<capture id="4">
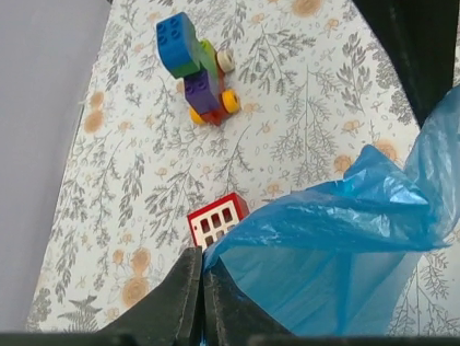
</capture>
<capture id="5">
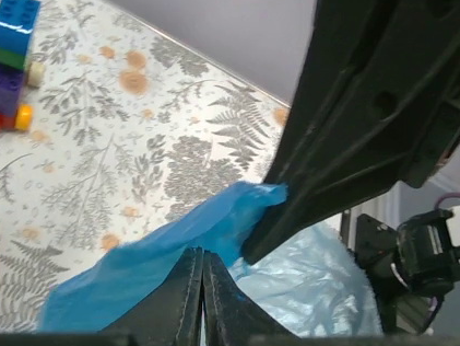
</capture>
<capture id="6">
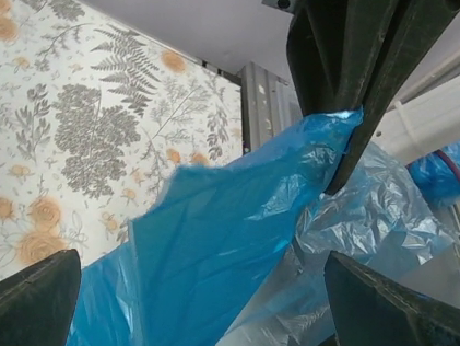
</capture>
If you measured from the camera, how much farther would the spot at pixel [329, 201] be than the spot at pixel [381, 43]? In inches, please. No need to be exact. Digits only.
1
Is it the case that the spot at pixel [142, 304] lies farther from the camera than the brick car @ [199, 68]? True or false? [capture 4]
false
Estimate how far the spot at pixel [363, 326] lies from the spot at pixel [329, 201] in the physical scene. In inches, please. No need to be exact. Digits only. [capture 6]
3
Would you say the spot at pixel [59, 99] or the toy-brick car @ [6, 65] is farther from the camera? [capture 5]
spot at pixel [59, 99]
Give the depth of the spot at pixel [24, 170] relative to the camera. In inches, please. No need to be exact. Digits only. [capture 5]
17
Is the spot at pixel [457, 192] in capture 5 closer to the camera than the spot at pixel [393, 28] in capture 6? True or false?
false
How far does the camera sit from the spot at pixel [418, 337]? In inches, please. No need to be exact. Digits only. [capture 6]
3
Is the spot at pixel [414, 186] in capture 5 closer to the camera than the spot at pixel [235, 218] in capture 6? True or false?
false
